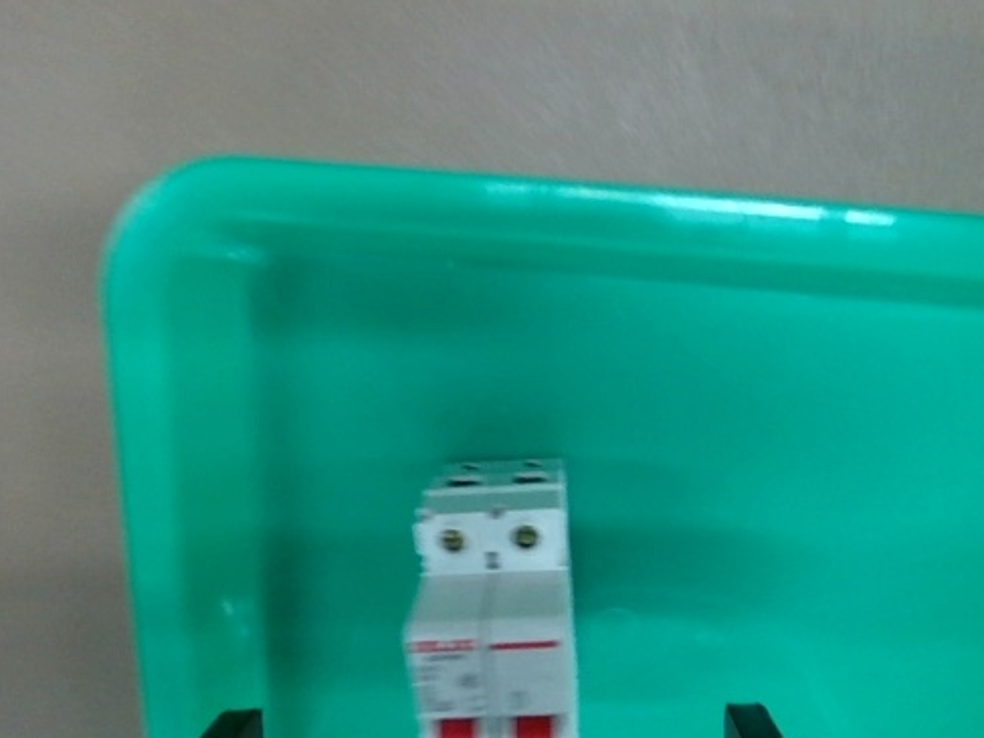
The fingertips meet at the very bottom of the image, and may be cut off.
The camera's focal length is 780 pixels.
### What is the remaining forward travel for the fingers to reach the green tray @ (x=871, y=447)?
Roughly 6.5 centimetres

### Which way is the green tray from the fingertips, left or right, and how far?
10.5 centimetres to the right

### In the gripper's own coordinates, how far up or down is the green tray from its approach axis?
4.9 centimetres up

